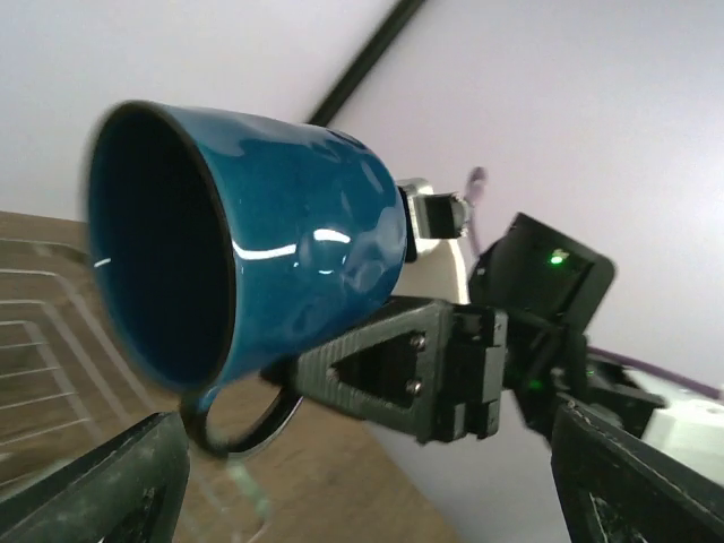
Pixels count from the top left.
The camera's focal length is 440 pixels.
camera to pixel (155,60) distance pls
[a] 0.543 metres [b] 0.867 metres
[a] 0.543 metres
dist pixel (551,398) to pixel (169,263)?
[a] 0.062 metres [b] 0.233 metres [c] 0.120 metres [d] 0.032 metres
[b] 0.233 metres
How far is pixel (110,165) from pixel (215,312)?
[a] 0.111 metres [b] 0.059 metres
[b] 0.059 metres
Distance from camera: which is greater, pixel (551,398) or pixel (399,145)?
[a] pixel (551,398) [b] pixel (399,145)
[b] pixel (399,145)
